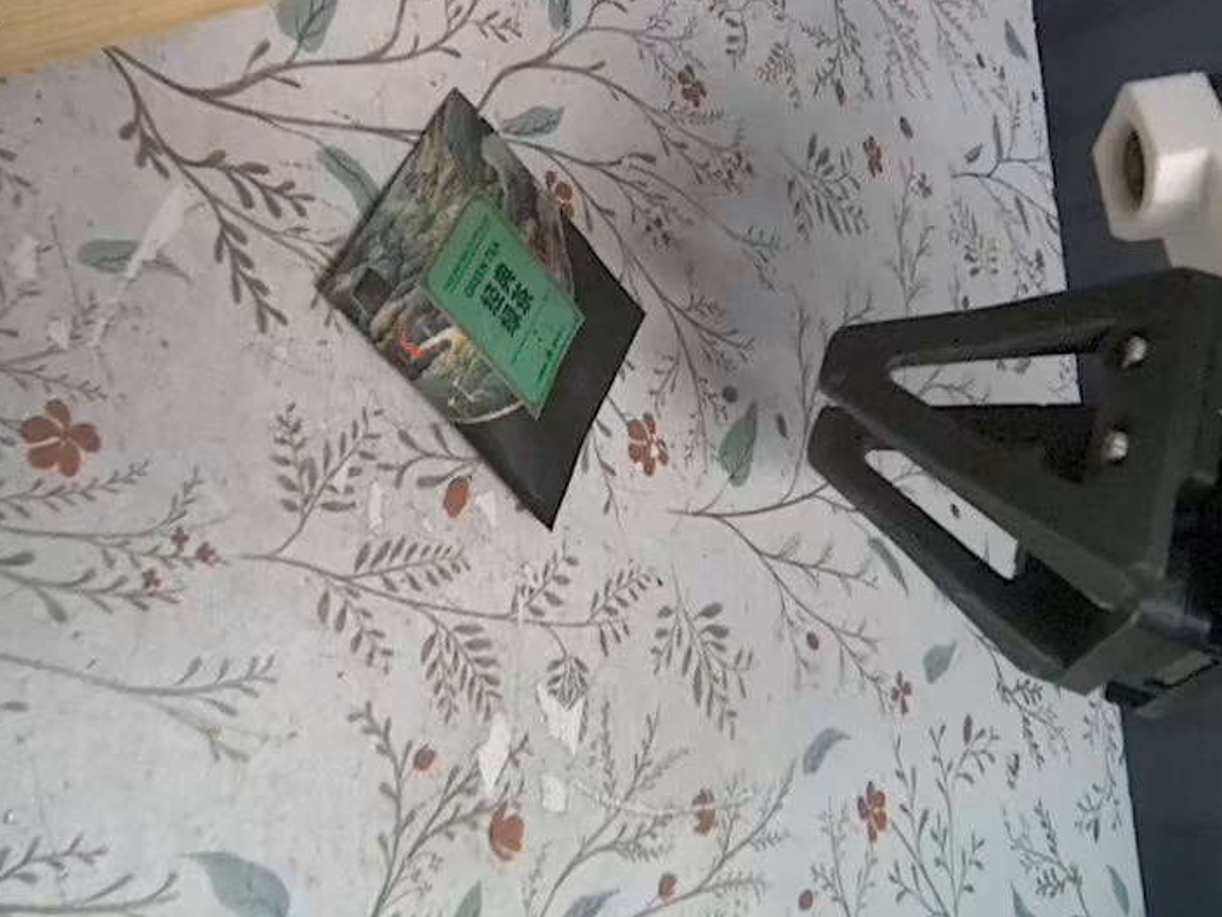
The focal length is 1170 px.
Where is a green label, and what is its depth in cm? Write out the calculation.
Position in the image: (488, 282)
Endpoints: (451, 236), (558, 363)
Apparent span = √((558 − 451)² + (363 − 236)²) = 166 px
Physical span ≈ 4.5 cm
Depth = focal length × physical span / apparent span = 1170 × 4.5 / 166 = 31.7 cm
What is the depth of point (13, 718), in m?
0.213
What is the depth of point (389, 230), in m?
0.297
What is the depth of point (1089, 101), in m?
0.723
